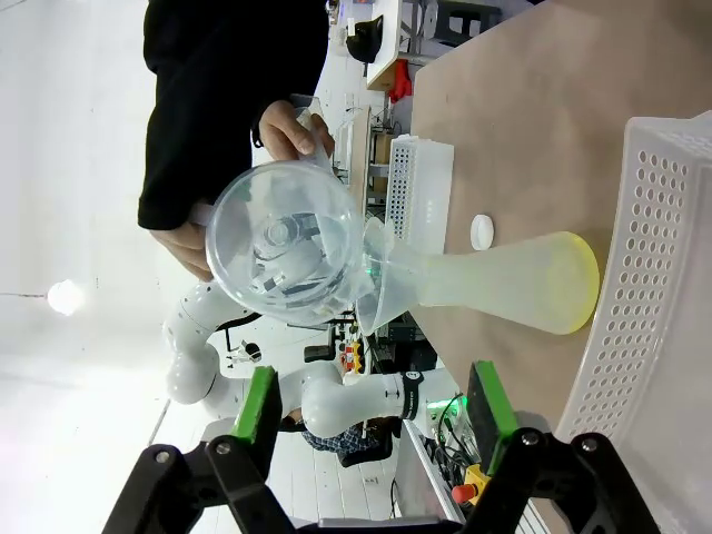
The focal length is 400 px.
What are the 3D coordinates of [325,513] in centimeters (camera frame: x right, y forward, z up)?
(-23.1, 244.7, -166.2)

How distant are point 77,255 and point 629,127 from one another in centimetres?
527.7

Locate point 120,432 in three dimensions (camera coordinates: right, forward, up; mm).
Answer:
(-2118, 2952, -1410)

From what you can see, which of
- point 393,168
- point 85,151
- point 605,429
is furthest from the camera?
point 85,151

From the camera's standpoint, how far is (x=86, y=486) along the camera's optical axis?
2248 mm

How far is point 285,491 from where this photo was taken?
8.482ft

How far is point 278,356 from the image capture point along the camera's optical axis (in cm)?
462.2

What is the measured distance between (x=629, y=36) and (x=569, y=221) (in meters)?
0.207

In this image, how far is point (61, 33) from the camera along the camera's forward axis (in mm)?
3240

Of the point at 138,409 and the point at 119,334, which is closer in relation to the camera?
the point at 138,409

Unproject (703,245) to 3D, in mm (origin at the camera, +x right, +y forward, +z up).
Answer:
(253, 216, 21)

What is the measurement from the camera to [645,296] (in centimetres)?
24.3

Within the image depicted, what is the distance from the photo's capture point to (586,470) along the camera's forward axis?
0.269 ft

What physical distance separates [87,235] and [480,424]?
5.137m

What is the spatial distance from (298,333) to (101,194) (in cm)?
290.7

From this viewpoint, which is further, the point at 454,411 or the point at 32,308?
the point at 32,308

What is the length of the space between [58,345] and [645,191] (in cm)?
552.6

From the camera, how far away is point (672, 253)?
0.772 ft

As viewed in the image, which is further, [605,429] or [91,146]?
[91,146]

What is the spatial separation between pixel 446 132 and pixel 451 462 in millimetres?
768

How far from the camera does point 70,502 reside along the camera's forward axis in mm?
2047

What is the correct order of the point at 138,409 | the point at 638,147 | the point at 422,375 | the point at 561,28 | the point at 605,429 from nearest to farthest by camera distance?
the point at 638,147
the point at 605,429
the point at 561,28
the point at 422,375
the point at 138,409

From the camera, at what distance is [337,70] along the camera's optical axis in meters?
4.513
